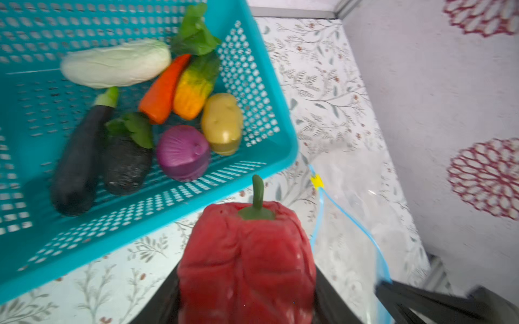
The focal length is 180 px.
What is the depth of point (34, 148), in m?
0.22
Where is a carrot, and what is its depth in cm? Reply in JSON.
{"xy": [155, 105], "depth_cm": 25.3}
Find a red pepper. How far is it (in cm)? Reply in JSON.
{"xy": [246, 272], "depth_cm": 6.6}
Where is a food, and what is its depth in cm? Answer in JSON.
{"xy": [76, 174], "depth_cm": 20.2}
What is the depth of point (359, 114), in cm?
49.0
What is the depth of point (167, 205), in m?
0.19
